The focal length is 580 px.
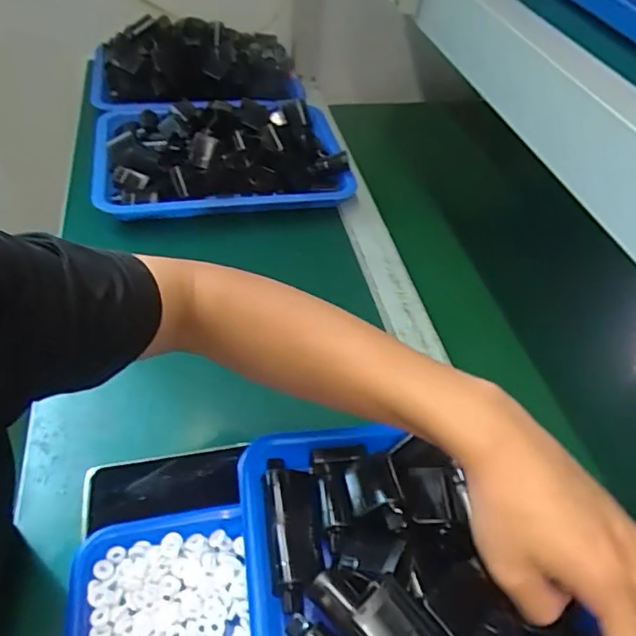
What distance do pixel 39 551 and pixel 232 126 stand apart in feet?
1.873

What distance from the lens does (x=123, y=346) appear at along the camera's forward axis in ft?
1.204

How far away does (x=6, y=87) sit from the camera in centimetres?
105.5

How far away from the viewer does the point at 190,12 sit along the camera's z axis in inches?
39.14

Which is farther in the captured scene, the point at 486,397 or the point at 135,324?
the point at 135,324

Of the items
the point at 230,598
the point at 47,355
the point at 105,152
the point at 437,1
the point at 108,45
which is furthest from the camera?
the point at 108,45

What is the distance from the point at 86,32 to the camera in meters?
0.988

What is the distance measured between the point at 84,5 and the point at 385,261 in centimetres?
68.9

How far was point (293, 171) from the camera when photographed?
78.4 cm

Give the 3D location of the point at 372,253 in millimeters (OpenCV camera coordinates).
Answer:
(68, -81, 723)

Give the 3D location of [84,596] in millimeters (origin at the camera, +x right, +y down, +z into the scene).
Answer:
(-158, 188, 391)

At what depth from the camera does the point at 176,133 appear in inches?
31.57

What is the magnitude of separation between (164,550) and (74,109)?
37.16 inches

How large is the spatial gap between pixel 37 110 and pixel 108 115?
0.337 meters

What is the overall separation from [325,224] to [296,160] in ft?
0.327

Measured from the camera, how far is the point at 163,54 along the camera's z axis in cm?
96.8

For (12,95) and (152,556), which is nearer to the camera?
(152,556)

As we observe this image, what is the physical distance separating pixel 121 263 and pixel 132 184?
42.1 centimetres

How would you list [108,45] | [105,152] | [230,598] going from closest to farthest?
[230,598] < [105,152] < [108,45]

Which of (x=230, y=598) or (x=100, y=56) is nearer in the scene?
(x=230, y=598)

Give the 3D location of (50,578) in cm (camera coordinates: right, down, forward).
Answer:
(-20.0, 19.5, 43.2)

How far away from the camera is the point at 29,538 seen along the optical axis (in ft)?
1.452

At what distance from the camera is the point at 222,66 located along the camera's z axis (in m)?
0.936
